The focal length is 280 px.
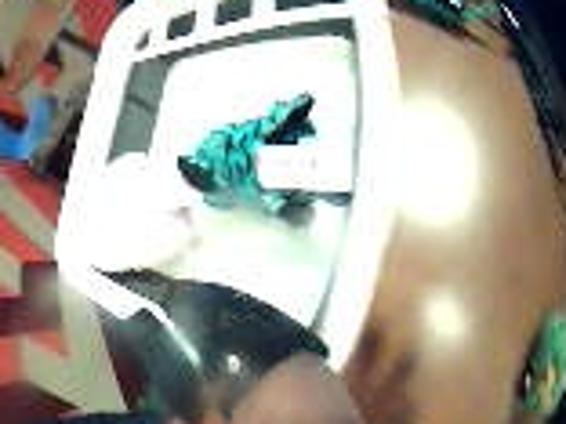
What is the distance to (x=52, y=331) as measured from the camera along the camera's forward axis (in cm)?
105.0

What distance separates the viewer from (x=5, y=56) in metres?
1.353

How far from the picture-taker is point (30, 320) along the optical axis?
38.17 inches

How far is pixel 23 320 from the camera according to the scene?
93.1 cm

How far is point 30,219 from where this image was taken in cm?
142.8

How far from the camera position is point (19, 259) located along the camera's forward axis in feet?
3.804

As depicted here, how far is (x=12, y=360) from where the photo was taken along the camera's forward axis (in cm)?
73.0

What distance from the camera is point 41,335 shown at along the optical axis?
973 millimetres

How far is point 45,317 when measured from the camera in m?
1.071
